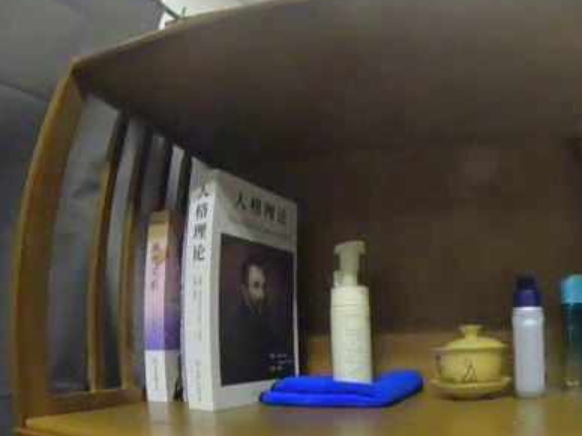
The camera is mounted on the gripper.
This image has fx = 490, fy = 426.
Prompt: What is the distance between the camera and the lidded cup at pixel x=468, y=358? Give it in inches.
Response: 17.5 inches

Prompt: Depth reading at the pump bottle at pixel x=351, y=319? Give it in inches.
Response: 20.9 inches

Prompt: What's the depth to the blue cloth at pixel x=342, y=388? Give it in inches.
Response: 17.9 inches

Prompt: Of pixel x=269, y=204 and pixel x=506, y=411, which has the smaller depth?
Response: Pixel x=506, y=411

Prompt: Which is nearer in depth, pixel x=248, y=298 or pixel x=489, y=35?
Response: Pixel x=489, y=35

Prompt: Quick one: depth of pixel x=573, y=304? Give it in inches.
Response: 17.6 inches

